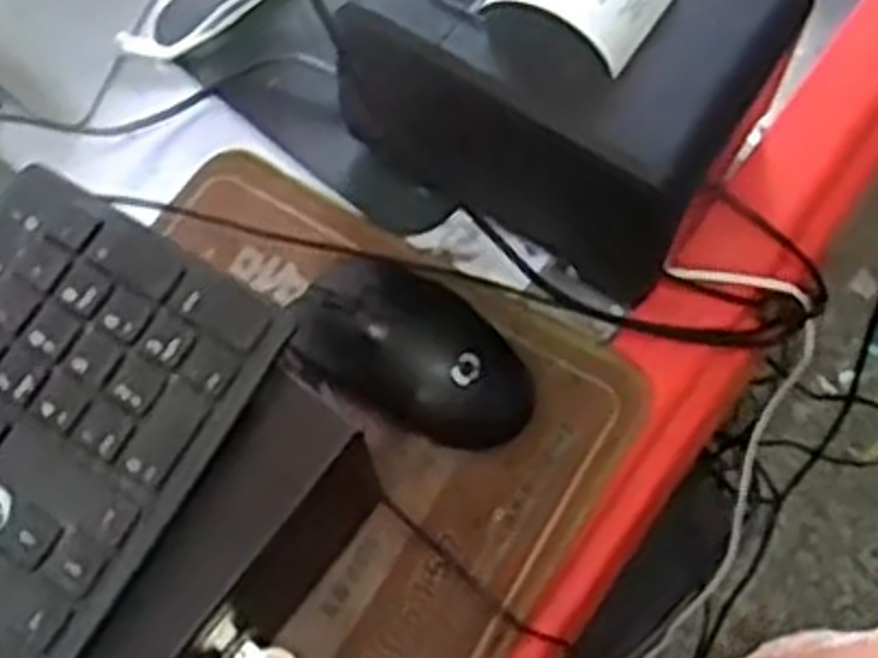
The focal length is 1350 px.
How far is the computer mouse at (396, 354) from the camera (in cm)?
59.6
